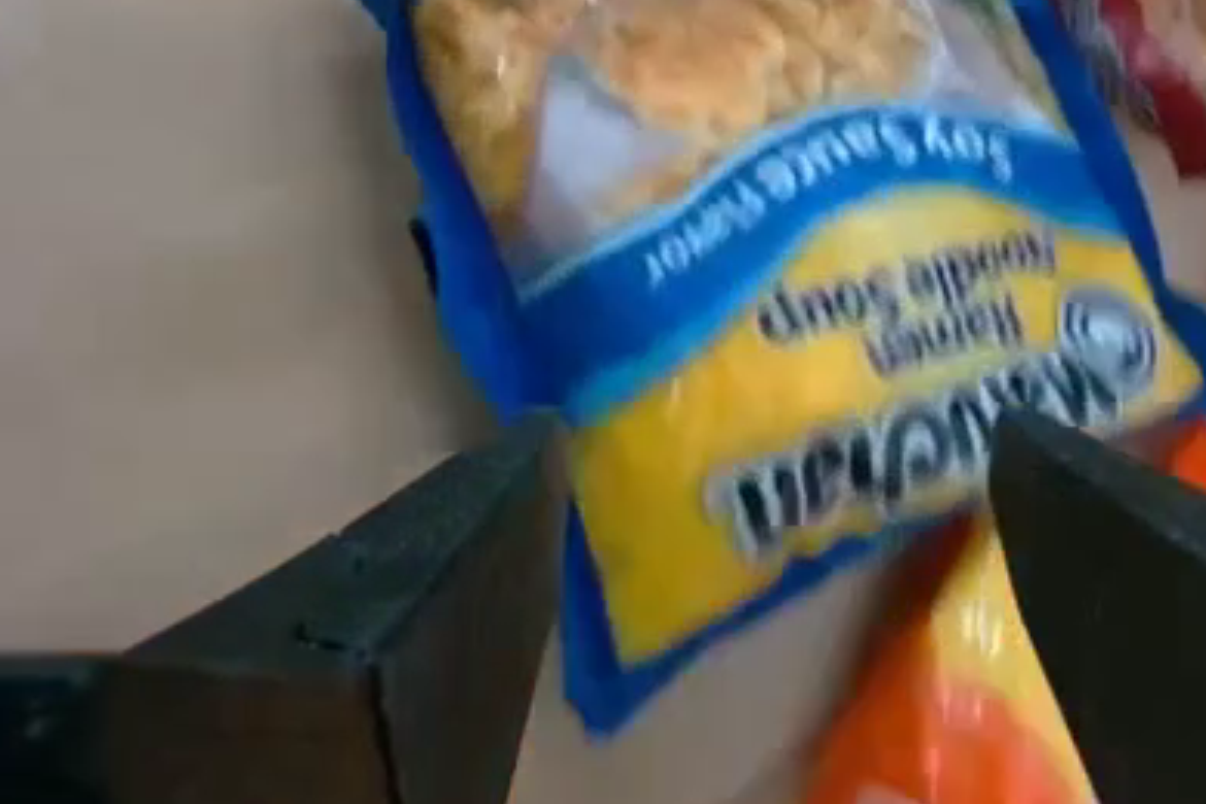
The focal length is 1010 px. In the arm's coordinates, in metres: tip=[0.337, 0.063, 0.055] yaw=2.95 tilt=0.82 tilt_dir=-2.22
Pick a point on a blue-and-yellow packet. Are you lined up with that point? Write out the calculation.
Blue-and-yellow packet: at (790, 221)
Spot straight below the gripper: (671, 490)
Offset right in the picture ≈ 0.018 m
Offset up in the picture ≈ 0.042 m
Picture right, in the arm's axes = (cos(yaw), sin(yaw)) = (cos(2.95), sin(2.95)) = (-0.982, 0.190)
Picture up, in the arm's axes = (-sin(yaw), cos(yaw)) = (-0.190, -0.982)
Move = offset right * picture right + offset up * picture up = 0.018 * (-0.982, 0.190) + 0.042 * (-0.190, -0.982) = (-0.026, -0.038) m
Target = tip + move = (0.337, 0.063) + (-0.026, -0.038) = (0.311, 0.025) m
Length of the move = sqrt((-0.026)^2 + (-0.038)^2) = 0.046 m
Lined up (within 0.02 m)? 0.046 >= 0.02, so no
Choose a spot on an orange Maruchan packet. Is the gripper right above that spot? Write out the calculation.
Orange Maruchan packet: at (947, 749)
Spot straight below the gripper: (671, 490)
Offset right in the picture ≈ 0.047 m
Offset up in the picture ≈ -0.035 m
Picture right, in the arm's axes = (cos(yaw), sin(yaw)) = (cos(2.95), sin(2.95)) = (-0.982, 0.190)
Picture up, in the arm's axes = (-sin(yaw), cos(yaw)) = (-0.190, -0.982)
Move = offset right * picture right + offset up * picture up = 0.047 * (-0.982, 0.190) + (-0.035) * (-0.190, -0.982) = (-0.040, 0.043) m
Target = tip + move = (0.337, 0.063) + (-0.040, 0.043) = (0.297, 0.106) m
Length of the move = sqrt((-0.040)^2 + 0.043^2) = 0.059 m
Lined up (within 0.02 m)? 0.059 >= 0.02, so no
